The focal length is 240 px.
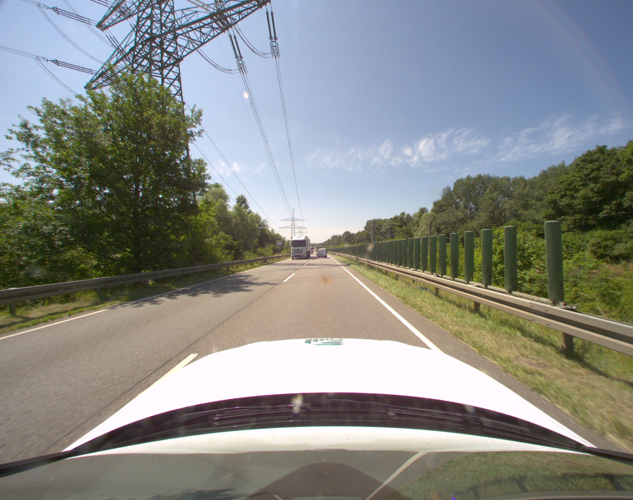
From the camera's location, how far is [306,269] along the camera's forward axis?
19.0 meters

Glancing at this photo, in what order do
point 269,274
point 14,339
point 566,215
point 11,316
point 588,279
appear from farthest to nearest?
point 566,215 → point 269,274 → point 588,279 → point 11,316 → point 14,339

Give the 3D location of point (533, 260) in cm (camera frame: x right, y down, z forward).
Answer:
(723, 39, 805)

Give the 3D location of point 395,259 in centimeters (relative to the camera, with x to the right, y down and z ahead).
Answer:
(368, 53, 1173)

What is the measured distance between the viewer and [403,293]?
7608mm

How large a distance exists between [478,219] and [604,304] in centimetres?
6529

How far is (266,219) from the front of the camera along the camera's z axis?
75.6 metres

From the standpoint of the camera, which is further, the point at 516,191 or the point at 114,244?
the point at 516,191

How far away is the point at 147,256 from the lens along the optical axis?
12047 mm

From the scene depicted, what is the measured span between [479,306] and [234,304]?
20.5 ft

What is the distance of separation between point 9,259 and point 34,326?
7227 millimetres

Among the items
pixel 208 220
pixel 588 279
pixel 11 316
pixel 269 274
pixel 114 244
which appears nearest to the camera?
pixel 11 316

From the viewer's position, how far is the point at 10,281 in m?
8.09

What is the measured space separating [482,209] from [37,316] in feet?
227

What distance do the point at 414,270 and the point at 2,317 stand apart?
11.5m

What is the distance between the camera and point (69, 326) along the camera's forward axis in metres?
4.94

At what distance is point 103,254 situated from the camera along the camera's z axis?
38.6ft

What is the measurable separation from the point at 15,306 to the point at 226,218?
39.7 metres

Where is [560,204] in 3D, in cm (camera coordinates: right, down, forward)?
(3383, -619, 3346)

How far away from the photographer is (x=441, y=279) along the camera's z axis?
6283 mm

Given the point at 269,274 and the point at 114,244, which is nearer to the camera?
the point at 114,244

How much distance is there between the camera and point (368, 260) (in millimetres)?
17064

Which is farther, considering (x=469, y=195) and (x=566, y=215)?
(x=469, y=195)
